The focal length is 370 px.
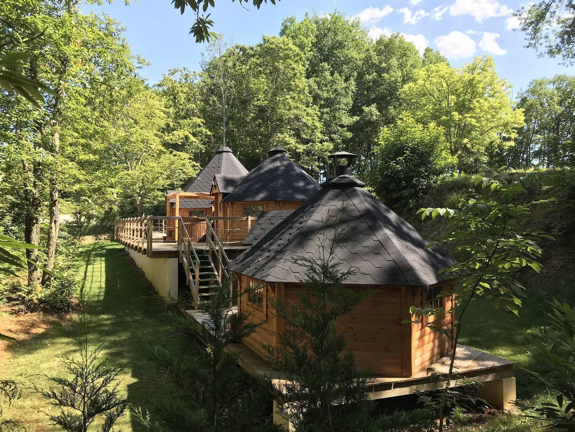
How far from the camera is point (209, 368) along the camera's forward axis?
2408mm

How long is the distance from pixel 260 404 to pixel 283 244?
5409 millimetres

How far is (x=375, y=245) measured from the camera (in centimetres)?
739

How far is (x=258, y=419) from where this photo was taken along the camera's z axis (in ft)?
7.90

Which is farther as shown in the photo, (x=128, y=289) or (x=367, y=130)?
(x=367, y=130)

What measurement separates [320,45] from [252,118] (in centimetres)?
1272

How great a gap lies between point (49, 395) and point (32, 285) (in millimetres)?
11242

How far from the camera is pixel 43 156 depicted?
34.8 feet

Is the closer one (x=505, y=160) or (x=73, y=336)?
(x=73, y=336)

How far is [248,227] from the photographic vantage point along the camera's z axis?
15.1 meters

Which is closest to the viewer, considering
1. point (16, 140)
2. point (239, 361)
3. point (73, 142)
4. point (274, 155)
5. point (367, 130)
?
point (239, 361)

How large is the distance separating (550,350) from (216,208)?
1891cm

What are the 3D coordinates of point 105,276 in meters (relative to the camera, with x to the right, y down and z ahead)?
(-8.74, 2.88, 17.52)

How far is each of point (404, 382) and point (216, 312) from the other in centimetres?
536

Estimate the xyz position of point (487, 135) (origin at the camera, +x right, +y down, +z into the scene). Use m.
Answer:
(14.79, -5.95, 27.03)

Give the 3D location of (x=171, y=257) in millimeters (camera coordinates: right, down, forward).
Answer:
(-4408, 1568, 13914)

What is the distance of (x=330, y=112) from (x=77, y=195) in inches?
1019

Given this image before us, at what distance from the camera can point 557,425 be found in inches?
70.7

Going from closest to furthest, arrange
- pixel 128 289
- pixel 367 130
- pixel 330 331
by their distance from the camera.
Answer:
pixel 330 331
pixel 128 289
pixel 367 130

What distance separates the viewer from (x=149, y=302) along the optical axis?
14.4 metres

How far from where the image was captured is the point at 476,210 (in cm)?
400

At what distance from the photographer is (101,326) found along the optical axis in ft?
40.0
